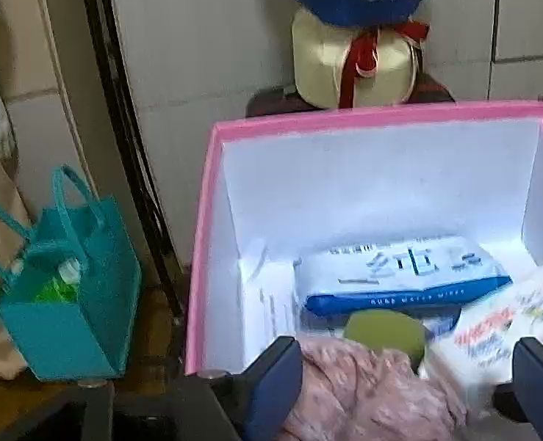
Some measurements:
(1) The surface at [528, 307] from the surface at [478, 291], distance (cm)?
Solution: It comes to 8.4 cm.
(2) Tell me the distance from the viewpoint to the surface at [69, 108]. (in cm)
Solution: 109.5 cm or so.
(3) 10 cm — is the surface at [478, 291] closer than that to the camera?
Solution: no
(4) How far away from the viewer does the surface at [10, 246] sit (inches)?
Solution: Roughly 38.6 in.
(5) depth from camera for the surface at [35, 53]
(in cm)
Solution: The surface at [35, 53] sits about 101.5 cm away.
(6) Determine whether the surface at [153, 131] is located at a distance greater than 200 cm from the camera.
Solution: no
